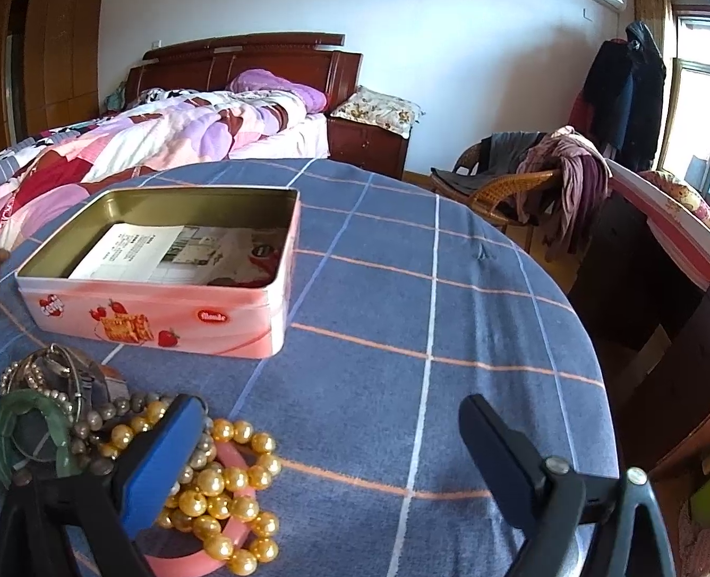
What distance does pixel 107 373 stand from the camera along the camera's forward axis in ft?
0.395

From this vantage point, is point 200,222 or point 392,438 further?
point 200,222

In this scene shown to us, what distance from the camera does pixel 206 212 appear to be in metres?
0.271

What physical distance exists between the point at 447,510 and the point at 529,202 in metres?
1.099

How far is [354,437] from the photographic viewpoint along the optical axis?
5.66 inches

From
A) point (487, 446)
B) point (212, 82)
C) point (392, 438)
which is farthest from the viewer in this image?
point (212, 82)

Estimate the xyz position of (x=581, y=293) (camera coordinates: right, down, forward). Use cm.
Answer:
(108.5, 0.7, 128.2)

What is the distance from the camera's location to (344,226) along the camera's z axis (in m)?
0.317

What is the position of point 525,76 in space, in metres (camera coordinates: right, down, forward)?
(1.240, -1.510, 1.716)

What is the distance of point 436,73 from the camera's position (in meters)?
1.866

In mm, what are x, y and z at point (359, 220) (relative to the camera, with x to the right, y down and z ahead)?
(5, -69, 328)

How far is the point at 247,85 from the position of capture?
1.664m

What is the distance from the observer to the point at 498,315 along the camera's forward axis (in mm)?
233

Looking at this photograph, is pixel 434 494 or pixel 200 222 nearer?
pixel 434 494

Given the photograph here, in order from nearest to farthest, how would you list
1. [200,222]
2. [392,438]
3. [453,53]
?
[392,438] < [200,222] < [453,53]

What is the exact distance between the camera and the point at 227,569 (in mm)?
80

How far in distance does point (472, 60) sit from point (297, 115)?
53.16 inches

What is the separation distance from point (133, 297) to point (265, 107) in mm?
1445

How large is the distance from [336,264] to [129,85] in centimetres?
312.2

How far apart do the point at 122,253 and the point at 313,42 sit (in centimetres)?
228.1

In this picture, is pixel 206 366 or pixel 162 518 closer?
pixel 162 518

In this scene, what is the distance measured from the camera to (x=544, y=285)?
10.73 inches

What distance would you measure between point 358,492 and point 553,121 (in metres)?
2.647
